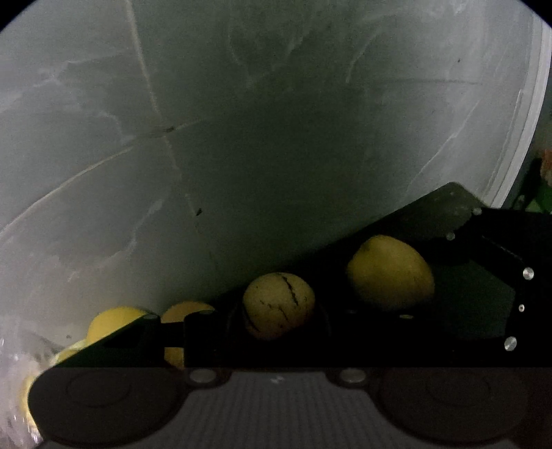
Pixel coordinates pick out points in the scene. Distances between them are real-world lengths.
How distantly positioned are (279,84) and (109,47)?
0.087 m

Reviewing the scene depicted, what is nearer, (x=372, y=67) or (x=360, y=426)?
(x=360, y=426)

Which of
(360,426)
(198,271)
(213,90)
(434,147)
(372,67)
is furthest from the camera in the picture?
(434,147)

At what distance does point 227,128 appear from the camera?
0.402 ft

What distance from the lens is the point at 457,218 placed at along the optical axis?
0.258 meters

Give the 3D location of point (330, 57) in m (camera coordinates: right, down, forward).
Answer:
(0.030, -0.101, 0.116)

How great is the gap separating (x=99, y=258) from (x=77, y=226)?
27mm

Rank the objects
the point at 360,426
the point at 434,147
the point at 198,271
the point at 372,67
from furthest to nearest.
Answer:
the point at 434,147 > the point at 198,271 > the point at 372,67 > the point at 360,426

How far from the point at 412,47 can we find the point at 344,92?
73 mm

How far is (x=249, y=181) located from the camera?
0.494 ft

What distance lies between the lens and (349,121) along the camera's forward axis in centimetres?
15.1

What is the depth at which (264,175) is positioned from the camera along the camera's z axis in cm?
15.2

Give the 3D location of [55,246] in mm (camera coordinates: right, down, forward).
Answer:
(-130, 4, 110)

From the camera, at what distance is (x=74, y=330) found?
15.4cm

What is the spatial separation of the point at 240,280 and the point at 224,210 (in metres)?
0.072

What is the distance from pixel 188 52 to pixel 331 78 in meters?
0.081

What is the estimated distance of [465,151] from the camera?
0.793 feet

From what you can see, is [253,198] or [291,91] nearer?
[291,91]

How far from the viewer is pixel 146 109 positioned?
0.097 meters

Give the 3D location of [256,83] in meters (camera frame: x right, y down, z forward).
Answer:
(-0.010, -0.078, 0.112)

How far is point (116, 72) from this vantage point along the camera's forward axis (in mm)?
78

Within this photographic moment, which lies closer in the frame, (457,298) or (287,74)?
(287,74)

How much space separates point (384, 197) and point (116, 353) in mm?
229
